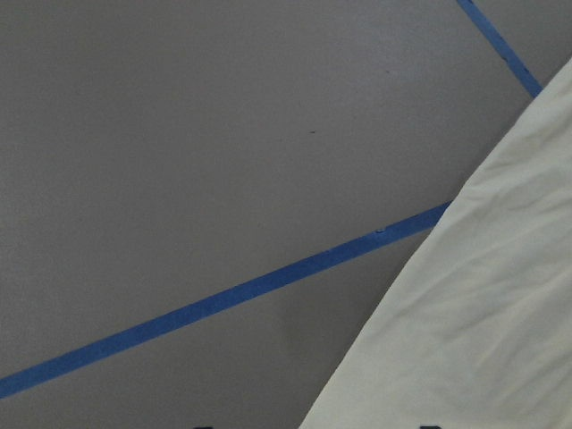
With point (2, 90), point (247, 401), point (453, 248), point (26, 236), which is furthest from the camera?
point (2, 90)

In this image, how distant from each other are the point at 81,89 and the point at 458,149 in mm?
254

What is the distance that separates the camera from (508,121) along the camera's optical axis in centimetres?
25.7

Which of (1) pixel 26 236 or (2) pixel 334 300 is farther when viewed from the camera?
(1) pixel 26 236

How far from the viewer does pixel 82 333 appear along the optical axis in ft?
0.732

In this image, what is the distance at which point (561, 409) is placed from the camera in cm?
19.2

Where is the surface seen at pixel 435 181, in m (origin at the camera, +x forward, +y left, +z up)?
(0.245, -0.088, 0.021)

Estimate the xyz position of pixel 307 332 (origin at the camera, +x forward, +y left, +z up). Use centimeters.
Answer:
(21.6, -1.1, -6.0)

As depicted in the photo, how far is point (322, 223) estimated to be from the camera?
239 mm

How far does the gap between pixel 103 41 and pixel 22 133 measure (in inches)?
3.49

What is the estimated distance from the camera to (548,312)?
209mm

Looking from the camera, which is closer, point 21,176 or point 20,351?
point 20,351

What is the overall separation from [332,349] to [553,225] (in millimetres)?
139

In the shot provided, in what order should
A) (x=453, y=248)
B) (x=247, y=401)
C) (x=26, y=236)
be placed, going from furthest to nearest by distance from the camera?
1. (x=26, y=236)
2. (x=453, y=248)
3. (x=247, y=401)

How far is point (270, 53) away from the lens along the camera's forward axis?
11.41 inches

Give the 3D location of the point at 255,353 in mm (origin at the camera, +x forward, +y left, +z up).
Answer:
(214, 16, -70)

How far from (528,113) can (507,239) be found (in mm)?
87

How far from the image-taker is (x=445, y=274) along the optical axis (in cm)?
22.1

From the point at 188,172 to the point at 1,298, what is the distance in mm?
126

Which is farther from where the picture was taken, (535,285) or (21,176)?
(21,176)

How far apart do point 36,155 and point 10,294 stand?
0.091 m

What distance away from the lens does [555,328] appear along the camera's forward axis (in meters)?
0.206

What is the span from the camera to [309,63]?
28.4 cm
